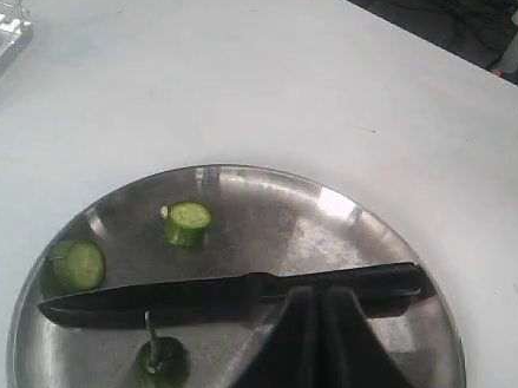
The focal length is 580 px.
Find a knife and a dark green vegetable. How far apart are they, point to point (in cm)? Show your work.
Knife: at (387, 289), depth ≈ 39.3 cm
Dark green vegetable: at (162, 366), depth ≈ 31.6 cm
Gap in the image plane ≈ 13.5 cm
Depth gap = 39.3 - 31.6 = 7.7 cm
Distance = sqrt(gap in the image plane^2 + depth gap^2) = sqrt(13.5^2 + 7.7^2) = 15.5 cm
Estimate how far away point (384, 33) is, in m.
0.709
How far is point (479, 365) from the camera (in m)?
0.375
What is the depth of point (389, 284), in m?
0.397
